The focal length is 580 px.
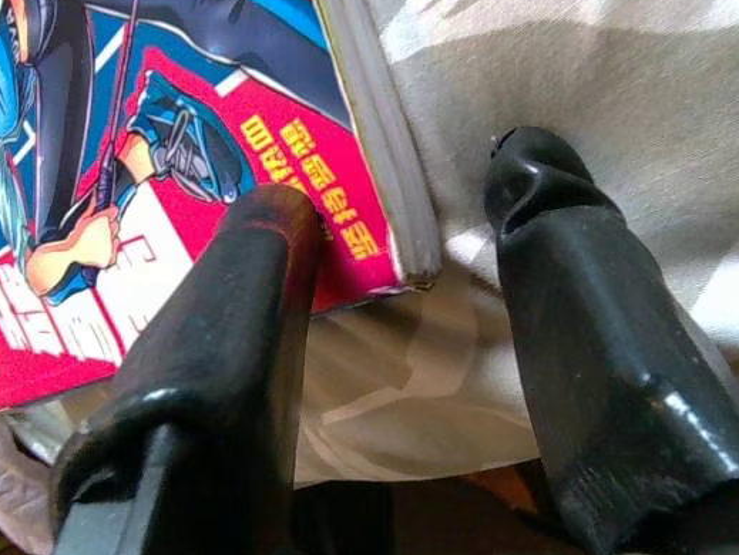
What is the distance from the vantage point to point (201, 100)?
109mm

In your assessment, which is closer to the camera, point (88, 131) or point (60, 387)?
point (88, 131)

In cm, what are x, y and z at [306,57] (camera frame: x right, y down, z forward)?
(-1.0, -3.6, 9.4)

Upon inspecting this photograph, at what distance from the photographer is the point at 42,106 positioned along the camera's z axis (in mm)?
139

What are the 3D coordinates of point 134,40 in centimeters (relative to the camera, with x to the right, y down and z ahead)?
(-4.7, -4.7, 11.6)

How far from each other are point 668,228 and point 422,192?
3.9 centimetres

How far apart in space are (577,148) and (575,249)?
0.02 m

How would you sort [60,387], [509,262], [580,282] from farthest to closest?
[60,387] → [509,262] → [580,282]

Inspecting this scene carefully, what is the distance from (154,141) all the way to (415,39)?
61 mm

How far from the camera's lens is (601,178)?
86mm

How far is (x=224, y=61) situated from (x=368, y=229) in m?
0.04

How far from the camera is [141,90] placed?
0.12m

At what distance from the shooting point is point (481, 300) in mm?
108

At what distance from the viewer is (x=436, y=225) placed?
10.0cm

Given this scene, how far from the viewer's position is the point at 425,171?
0.10 m

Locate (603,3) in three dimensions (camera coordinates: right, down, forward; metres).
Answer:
(0.032, -0.038, 0.076)

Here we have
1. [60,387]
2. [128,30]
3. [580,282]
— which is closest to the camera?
[580,282]

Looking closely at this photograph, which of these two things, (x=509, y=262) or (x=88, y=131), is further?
(x=88, y=131)

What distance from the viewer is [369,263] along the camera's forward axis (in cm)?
9.7

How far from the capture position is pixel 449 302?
0.368 ft

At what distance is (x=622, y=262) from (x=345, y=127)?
49 mm

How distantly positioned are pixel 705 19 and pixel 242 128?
0.248 ft

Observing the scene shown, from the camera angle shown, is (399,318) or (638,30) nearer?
(638,30)
